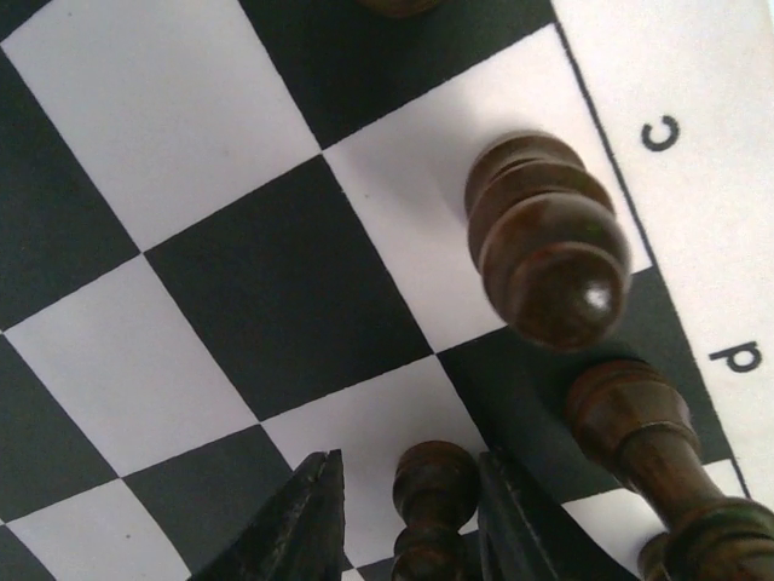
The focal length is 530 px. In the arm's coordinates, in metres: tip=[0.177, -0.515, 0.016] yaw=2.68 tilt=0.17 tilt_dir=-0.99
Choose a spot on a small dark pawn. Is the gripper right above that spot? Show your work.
Small dark pawn: at (434, 490)
Where the gripper would land: (410, 478)
Gap right in the picture ≈ 0.005 m
Gap up in the picture ≈ 0.003 m
Picture right, in the arm's axes = (cos(yaw), sin(yaw)) = (cos(2.68), sin(2.68)) = (-0.895, 0.445)
Picture up, in the arm's axes = (-sin(yaw), cos(yaw)) = (-0.445, -0.895)
Move = gap right × picture right + gap up × picture up = 0.005 × (-0.895, 0.445) + 0.003 × (-0.445, -0.895) = (-0.006, 0.000) m
New position = tip + move = (0.177, -0.515) + (-0.006, 0.000) = (0.171, -0.515) m
Distance to move = √((-0.006)² + 0.000²) = 0.006 m
Lined up (within 0.02 m)? 0.006 < 0.02, so yes
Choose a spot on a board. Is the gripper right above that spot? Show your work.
Board: at (189, 309)
Where the gripper would land: (410, 478)
Gap right in the picture ≈ -0.039 m
Gap up in the picture ≈ 0.031 m
Picture right, in the arm's axes = (cos(yaw), sin(yaw)) = (cos(2.68), sin(2.68)) = (-0.895, 0.445)
Picture up, in the arm's axes = (-sin(yaw), cos(yaw)) = (-0.445, -0.895)
Move = gap right × picture right + gap up × picture up = -0.039 × (-0.895, 0.445) + 0.031 × (-0.445, -0.895) = (0.021, -0.045) m
New position = tip + move = (0.177, -0.515) + (0.021, -0.045) = (0.198, -0.560) m
Distance to move = √(0.021² + (-0.045)²) = 0.050 m
Lined up (within 0.02 m)? 0.050 ≥ 0.02, so no
